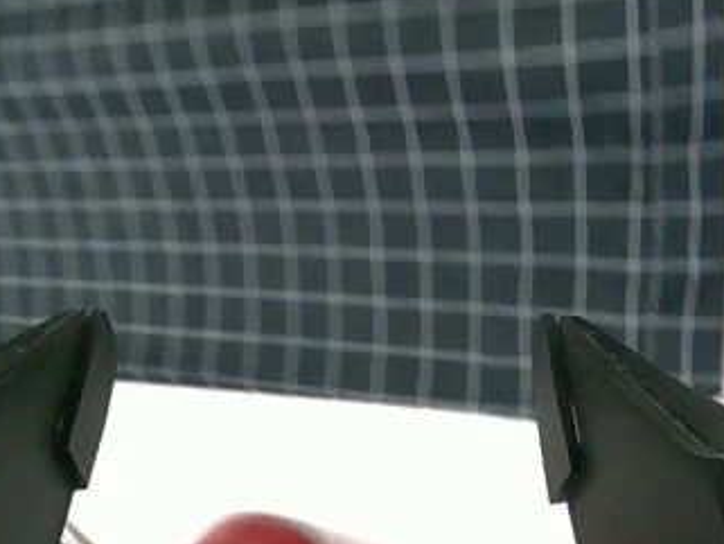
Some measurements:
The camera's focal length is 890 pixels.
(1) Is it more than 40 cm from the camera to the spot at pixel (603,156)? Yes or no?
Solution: No.
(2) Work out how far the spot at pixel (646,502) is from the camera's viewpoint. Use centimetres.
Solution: It's 10.1 cm away.
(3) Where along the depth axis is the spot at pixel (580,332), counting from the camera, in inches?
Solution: Looks like 5.2 in.
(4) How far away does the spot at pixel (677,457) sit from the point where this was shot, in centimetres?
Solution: 9.0 cm from the camera.
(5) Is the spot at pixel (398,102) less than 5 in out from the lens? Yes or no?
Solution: No.
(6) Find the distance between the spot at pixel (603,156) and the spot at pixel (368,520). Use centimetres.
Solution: Best guess: 17.5 cm.
